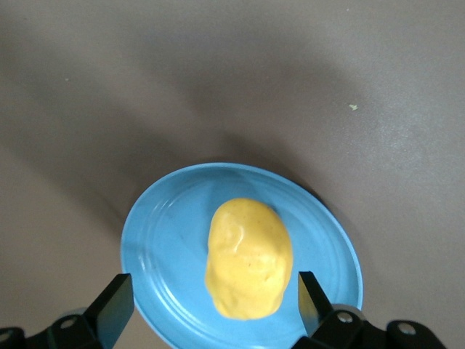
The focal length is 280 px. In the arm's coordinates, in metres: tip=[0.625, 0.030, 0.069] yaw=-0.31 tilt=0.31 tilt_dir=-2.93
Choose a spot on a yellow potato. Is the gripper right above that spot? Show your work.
Yellow potato: pixel (249, 262)
Where the gripper would land: (226, 258)
Gap right in the image ≈ 0.015 m
Gap up in the image ≈ 0.000 m
Image right, in the arm's axes = (cos(yaw), sin(yaw)) = (cos(-0.31), sin(-0.31)) = (0.952, -0.305)
Image up, in the arm's axes = (-sin(yaw), cos(yaw)) = (0.305, 0.952)
Move = gap right · image right + gap up · image up = 0.015 · (0.952, -0.305) + 0.000 · (0.305, 0.952) = (0.014, -0.005) m
New position = tip + move = (0.625, 0.030) + (0.014, -0.005) = (0.639, 0.025) m
Distance to move = √(0.014² + (-0.005)²) = 0.015 m
Lined up (within 0.02 m)? 0.015 < 0.02, so yes
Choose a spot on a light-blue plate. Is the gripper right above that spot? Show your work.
Light-blue plate: pixel (165, 232)
Where the gripper would land: (226, 258)
Gap right in the image ≈ -0.069 m
Gap up in the image ≈ -0.011 m, after correcting for the viewing angle (in raw pixels, the point is above the landing spot)
Image right, in the arm's axes = (cos(yaw), sin(yaw)) = (cos(-0.31), sin(-0.31)) = (0.952, -0.305)
Image up, in the arm's axes = (-sin(yaw), cos(yaw)) = (0.305, 0.952)
Move = gap right · image right + gap up · image up = -0.069 · (0.952, -0.305) + (-0.011) · (0.305, 0.952) = (-0.069, 0.011) m
New position = tip + move = (0.625, 0.030) + (-0.069, 0.011) = (0.556, 0.041) m
Distance to move = √((-0.069)² + 0.011²) = 0.070 m
Lined up (within 0.02 m)? 0.070 ≥ 0.02, so no
